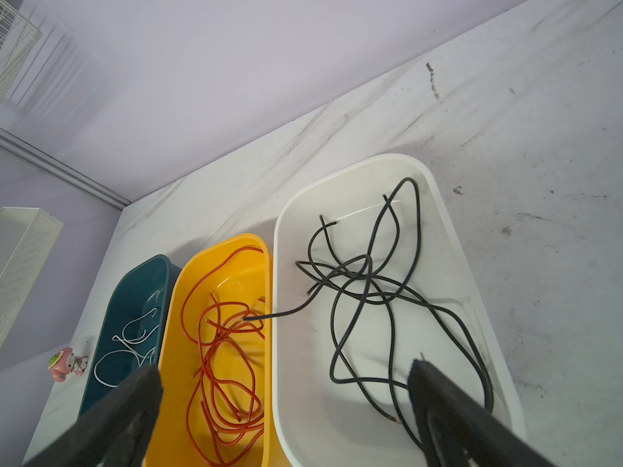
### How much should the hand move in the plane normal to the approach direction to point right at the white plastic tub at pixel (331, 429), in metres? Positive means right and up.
+0.046, -0.169

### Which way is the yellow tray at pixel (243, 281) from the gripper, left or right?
left

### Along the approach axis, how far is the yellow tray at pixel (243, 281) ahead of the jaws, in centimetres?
24.3

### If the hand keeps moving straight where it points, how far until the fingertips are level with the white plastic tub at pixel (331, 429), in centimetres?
7.0

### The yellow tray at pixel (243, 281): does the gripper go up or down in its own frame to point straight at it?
down

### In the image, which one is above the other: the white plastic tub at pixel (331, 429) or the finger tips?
the finger tips

